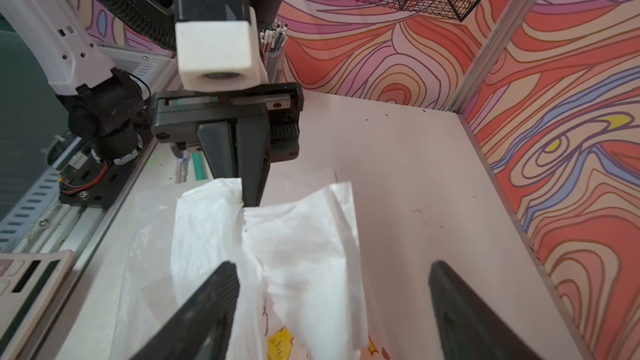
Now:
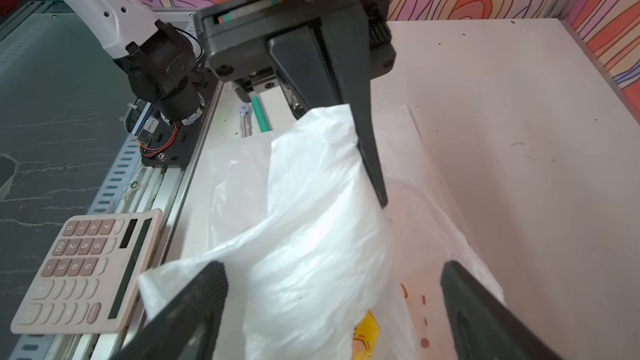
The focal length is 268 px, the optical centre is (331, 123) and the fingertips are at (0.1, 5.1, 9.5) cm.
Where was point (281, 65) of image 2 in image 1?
[202, 143]
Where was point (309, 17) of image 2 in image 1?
[230, 116]
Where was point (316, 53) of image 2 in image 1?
[227, 141]
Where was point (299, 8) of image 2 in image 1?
[225, 108]
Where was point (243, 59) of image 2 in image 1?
[178, 132]
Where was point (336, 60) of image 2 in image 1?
[240, 148]
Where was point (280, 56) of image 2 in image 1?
[203, 138]
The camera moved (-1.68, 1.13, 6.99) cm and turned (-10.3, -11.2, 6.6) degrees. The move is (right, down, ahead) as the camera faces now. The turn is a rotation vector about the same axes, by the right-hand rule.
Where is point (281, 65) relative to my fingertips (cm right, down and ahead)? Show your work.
Same point in image 1: (202, 143)
Lens distortion: small, but non-square pixels can throw off triangulation
Depth ≈ 11.4 cm
Right of the camera ≈ -2.1 cm
Down from the camera ≈ -2.3 cm
Offset = (right, down, depth) − fingertips = (-2.1, -2.3, 11.4) − (0.1, 5.1, 9.5) = (-2.2, -7.4, 1.9) cm
Between the fingers? no
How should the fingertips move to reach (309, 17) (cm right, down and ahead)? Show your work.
Same point in image 1: (230, 116)
Lens distortion: small, but non-square pixels can throw off triangulation
Depth ≈ 11.6 cm
Right of the camera ≈ -1.0 cm
Down from the camera ≈ -4.3 cm
Offset = (right, down, depth) − fingertips = (-1.0, -4.3, 11.6) − (0.1, 5.1, 9.5) = (-1.1, -9.4, 2.1) cm
Between the fingers? no
